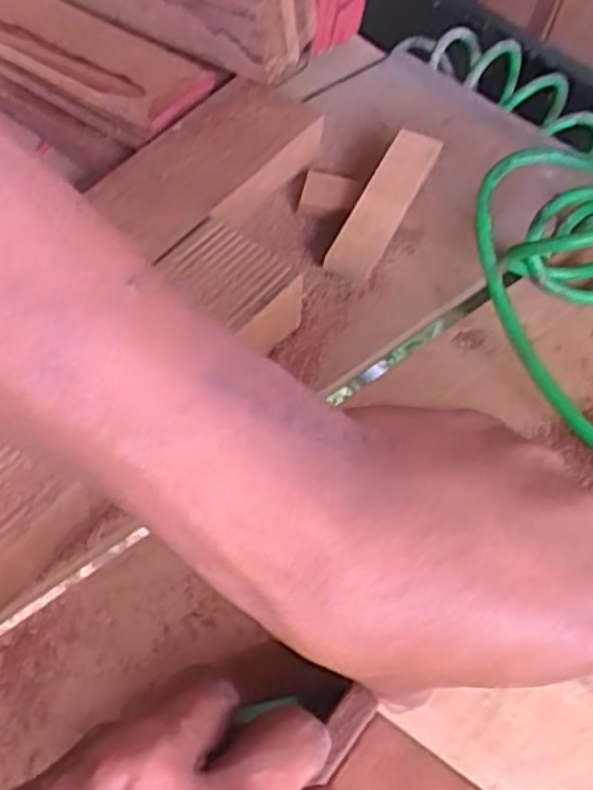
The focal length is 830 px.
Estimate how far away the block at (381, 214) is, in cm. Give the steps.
Endpoints: (423, 135), (341, 276)
Physical size ≈ 10.1 cm
Apparent size = √((423 - 341)² + (276 - 135)²) = 163 px
Depth = focal length × physical size / apparent size = 830 × 10.1 / 163 = 51.4 cm
